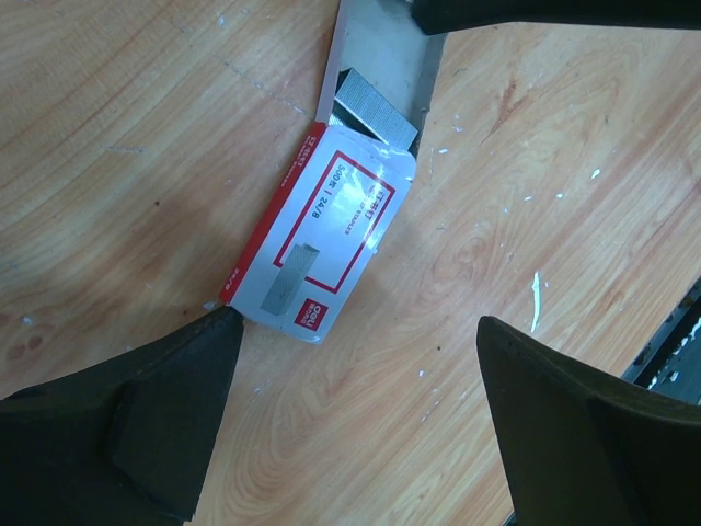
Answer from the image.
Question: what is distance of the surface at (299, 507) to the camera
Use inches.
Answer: approx. 7.5 inches

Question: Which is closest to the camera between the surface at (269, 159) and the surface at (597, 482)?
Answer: the surface at (597, 482)

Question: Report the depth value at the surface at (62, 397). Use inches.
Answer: approx. 2.7 inches

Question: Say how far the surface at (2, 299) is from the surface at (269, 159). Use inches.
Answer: approx. 3.5 inches

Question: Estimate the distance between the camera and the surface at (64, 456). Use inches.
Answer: approx. 2.5 inches

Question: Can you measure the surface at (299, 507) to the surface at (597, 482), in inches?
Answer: approx. 6.0 inches

